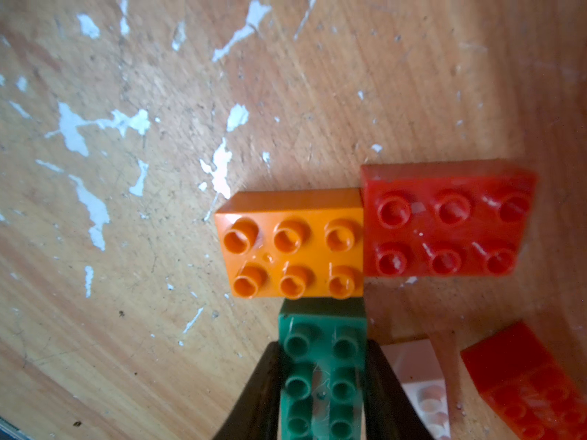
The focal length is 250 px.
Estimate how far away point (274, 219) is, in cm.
7.8
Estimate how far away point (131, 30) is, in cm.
7.8
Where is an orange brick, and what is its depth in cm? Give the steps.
Location: (290, 235)
Edges: (221, 243), (362, 243)
Size in the image = 362 - 221 = 141 px
Actual size ≈ 4.5 cm
Distance from the camera = focal length · actual size / size in the image = 250 · 4.5 / 141 = 8.0 cm
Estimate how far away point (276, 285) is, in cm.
8.6
